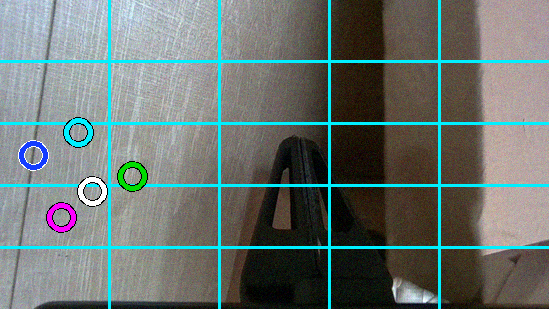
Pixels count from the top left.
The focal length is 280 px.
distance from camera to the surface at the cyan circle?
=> 18.9 cm.
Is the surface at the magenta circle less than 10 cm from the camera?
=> No.
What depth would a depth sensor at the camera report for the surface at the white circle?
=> 20.0 cm.
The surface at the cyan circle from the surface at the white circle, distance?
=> 4.3 cm.
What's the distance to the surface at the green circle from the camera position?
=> 20.9 cm.
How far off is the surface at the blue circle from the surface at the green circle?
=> 6.0 cm.
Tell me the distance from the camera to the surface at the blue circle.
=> 17.8 cm.
